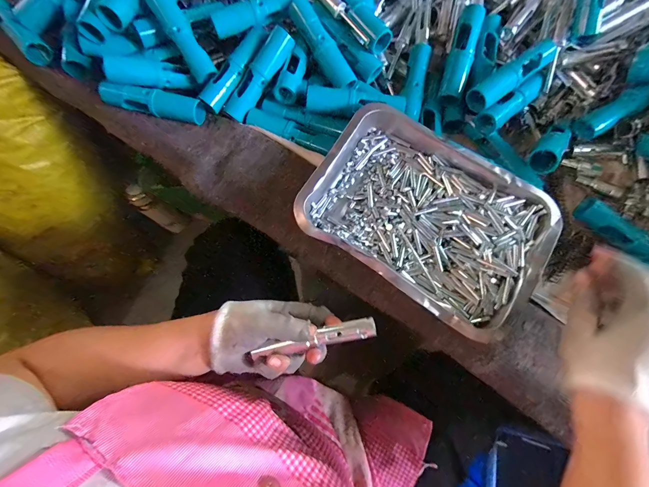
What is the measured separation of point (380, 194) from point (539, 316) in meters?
0.217

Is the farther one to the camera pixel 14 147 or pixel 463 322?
pixel 14 147

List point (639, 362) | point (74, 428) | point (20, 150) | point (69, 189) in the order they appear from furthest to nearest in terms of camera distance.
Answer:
point (69, 189) > point (20, 150) > point (639, 362) > point (74, 428)

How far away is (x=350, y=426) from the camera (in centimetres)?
45.7

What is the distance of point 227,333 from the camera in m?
0.279

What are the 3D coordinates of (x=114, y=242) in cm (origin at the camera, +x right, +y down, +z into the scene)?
(-56.5, -0.2, 80.1)

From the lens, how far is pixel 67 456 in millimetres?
185

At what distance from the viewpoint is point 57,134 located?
53.5cm

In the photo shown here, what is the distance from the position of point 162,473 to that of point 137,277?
83.5cm

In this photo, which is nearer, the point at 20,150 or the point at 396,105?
the point at 396,105

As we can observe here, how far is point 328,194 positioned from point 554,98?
1.114 ft

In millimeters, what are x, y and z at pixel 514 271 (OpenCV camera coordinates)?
(198, 29, 310)

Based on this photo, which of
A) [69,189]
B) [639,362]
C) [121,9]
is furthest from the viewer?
[69,189]

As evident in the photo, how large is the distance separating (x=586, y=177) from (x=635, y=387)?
269mm

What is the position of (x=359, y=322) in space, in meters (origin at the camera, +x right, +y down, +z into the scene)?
(0.035, 0.078, 0.293)

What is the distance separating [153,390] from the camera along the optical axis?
26.1 cm

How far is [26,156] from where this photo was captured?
530mm

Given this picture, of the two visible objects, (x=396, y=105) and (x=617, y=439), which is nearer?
(x=617, y=439)

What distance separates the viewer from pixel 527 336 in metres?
0.320

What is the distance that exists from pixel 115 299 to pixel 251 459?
0.846 meters

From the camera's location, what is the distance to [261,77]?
0.371 metres

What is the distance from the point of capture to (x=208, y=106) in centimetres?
37.2

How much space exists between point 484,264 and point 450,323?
0.250 feet
